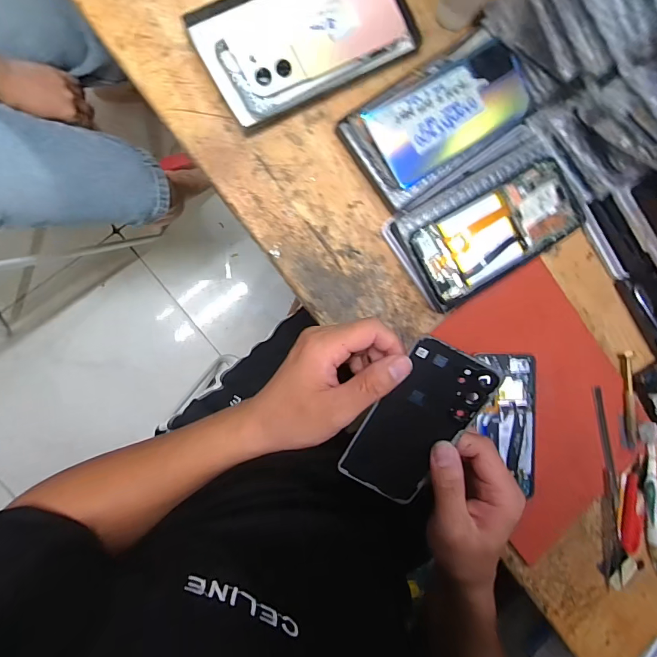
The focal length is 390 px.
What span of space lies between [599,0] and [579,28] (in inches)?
0.74

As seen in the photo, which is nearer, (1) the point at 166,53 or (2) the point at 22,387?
(1) the point at 166,53

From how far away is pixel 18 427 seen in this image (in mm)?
923

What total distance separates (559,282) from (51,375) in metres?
1.077

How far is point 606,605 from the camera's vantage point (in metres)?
0.400

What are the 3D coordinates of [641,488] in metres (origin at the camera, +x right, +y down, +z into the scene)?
(0.320, 0.164, 0.401)

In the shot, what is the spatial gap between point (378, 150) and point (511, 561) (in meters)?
0.412

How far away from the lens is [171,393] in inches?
39.32

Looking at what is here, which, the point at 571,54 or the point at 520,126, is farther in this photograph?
the point at 520,126

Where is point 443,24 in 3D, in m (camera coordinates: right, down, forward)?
(0.109, -0.290, 0.372)

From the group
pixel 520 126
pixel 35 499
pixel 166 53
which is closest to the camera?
pixel 35 499

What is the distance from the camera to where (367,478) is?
32.3cm

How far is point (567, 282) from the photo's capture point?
1.325 feet

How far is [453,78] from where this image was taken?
34.7cm

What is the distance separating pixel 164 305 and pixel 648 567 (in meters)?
0.999

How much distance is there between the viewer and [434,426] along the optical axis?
0.961 ft

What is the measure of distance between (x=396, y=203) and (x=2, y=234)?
3.167ft

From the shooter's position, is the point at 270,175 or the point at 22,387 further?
the point at 22,387

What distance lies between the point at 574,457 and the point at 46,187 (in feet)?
2.310

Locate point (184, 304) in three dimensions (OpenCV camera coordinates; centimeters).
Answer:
(-36.9, -6.2, 100.6)

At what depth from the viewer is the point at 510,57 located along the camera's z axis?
35.8cm

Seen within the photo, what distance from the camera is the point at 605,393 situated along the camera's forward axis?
0.400 metres

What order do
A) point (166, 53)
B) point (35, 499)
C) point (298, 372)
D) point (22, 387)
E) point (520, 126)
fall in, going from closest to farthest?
1. point (298, 372)
2. point (35, 499)
3. point (166, 53)
4. point (520, 126)
5. point (22, 387)
